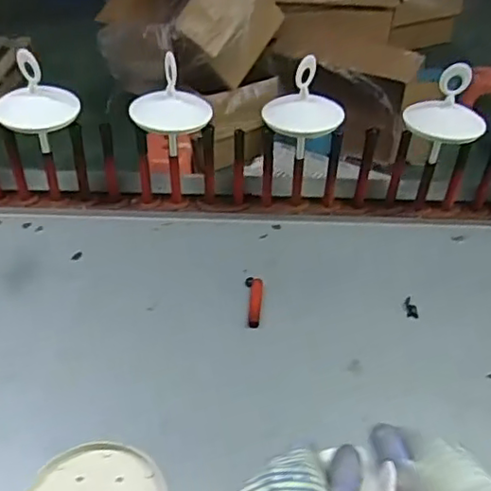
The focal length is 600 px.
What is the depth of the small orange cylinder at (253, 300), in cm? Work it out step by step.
Edges: (253, 277), (256, 329)
Physical size ≈ 7.8 cm
Apparent size = √((256 - 253)² + (329 - 277)²) = 52 px
Depth = focal length · physical size / apparent size = 600 · 7.8 / 52 = 90.0 cm
